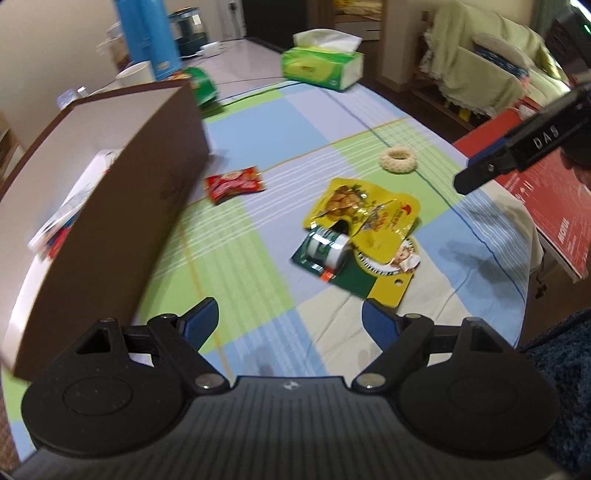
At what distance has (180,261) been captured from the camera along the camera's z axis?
27.1 cm

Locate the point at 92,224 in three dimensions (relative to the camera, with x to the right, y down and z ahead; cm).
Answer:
(-15.5, -0.8, 17.5)

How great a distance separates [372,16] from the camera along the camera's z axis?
2487mm

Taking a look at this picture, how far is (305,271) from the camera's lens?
257mm

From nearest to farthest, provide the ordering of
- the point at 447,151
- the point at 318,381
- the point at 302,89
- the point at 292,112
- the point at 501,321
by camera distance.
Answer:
the point at 318,381, the point at 501,321, the point at 447,151, the point at 292,112, the point at 302,89

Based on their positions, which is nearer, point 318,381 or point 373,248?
point 318,381

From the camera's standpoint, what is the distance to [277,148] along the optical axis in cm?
36.5

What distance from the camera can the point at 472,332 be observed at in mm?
76

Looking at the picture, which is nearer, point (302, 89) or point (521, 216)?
point (521, 216)

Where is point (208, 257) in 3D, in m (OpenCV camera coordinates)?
(-0.084, 0.023, 0.273)

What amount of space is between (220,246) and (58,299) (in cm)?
17.1

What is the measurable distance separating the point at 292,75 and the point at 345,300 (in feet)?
1.460

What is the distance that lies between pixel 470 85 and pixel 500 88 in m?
0.232

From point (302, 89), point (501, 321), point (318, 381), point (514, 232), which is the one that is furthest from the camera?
point (302, 89)

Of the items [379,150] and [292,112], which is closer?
[379,150]

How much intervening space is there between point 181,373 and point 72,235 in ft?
0.543

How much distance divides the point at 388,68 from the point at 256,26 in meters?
1.473

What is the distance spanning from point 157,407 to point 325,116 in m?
0.433

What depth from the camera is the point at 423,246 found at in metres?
0.264

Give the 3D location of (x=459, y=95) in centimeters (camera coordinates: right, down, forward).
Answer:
(117.8, -97.6, 147.7)

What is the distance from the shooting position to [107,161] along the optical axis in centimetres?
37.2

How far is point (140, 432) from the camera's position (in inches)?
1.51

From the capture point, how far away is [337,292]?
0.796ft
